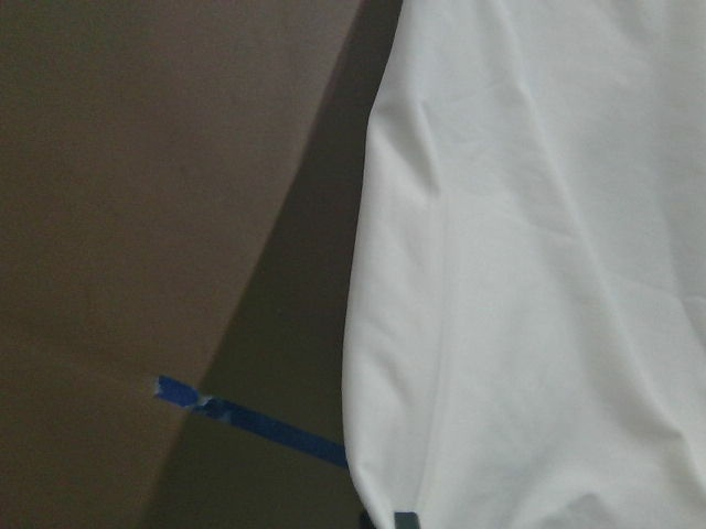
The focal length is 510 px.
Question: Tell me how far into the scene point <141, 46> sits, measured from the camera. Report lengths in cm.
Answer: 21.6 centimetres

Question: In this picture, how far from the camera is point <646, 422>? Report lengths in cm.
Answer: 24.8 centimetres

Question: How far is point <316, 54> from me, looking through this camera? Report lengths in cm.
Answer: 22.8 centimetres

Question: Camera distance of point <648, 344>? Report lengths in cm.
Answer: 25.4 centimetres

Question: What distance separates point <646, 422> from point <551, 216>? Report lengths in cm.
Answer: 11.1 centimetres

